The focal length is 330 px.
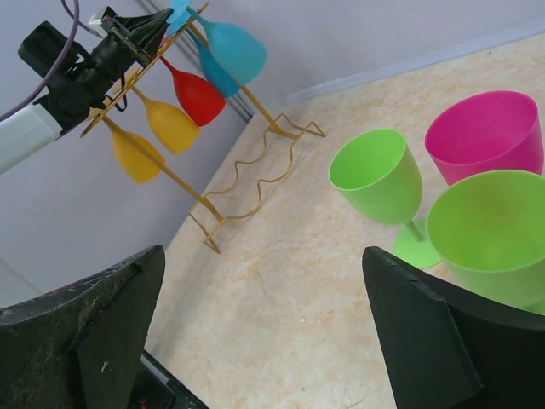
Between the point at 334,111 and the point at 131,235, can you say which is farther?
the point at 131,235

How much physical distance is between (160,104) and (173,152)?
0.098 metres

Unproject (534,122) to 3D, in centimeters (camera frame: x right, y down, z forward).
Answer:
(19.4, -6.3, 24.5)

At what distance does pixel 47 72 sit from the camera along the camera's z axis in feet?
1.640

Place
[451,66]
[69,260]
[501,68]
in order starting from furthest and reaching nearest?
[69,260]
[451,66]
[501,68]

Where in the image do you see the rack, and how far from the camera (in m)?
(255, 162), 0.845 m

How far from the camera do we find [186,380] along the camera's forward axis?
0.539 metres

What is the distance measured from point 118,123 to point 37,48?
1.149 ft

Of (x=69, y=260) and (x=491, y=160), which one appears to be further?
(x=69, y=260)

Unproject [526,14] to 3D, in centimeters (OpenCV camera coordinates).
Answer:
(41.2, -31.1, 53.6)

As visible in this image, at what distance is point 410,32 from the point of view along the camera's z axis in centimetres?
64.6

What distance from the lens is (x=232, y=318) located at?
560mm

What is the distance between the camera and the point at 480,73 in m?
0.544

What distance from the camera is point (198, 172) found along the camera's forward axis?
98.8 cm

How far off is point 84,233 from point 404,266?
839 mm

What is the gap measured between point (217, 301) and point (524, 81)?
601mm

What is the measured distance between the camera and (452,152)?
31.4 centimetres

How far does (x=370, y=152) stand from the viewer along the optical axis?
370 millimetres
